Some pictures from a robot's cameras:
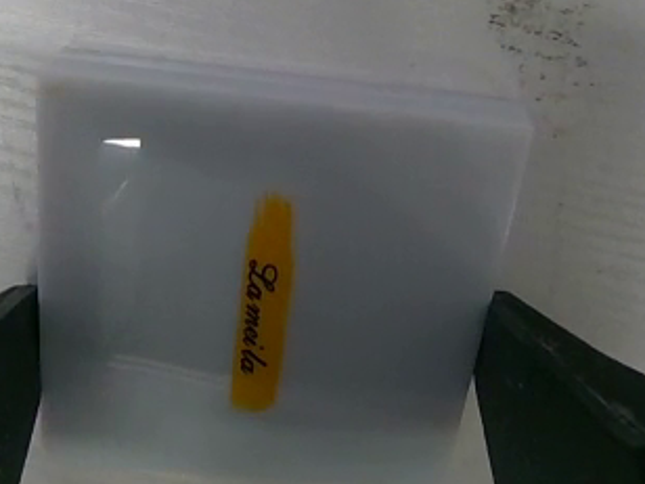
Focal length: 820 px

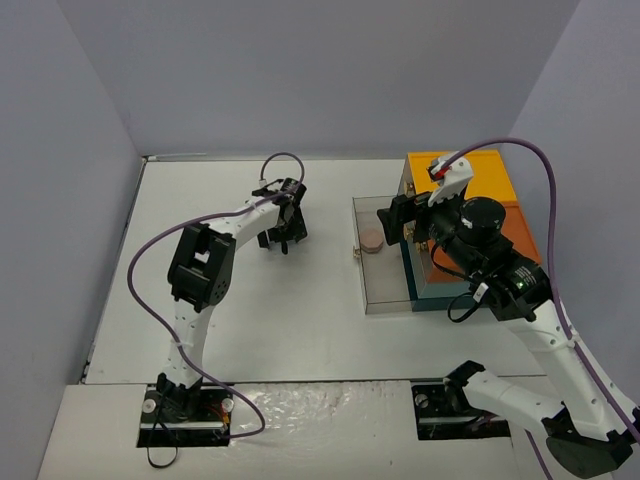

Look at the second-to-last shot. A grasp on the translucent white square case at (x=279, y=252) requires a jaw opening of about seven centimetres.
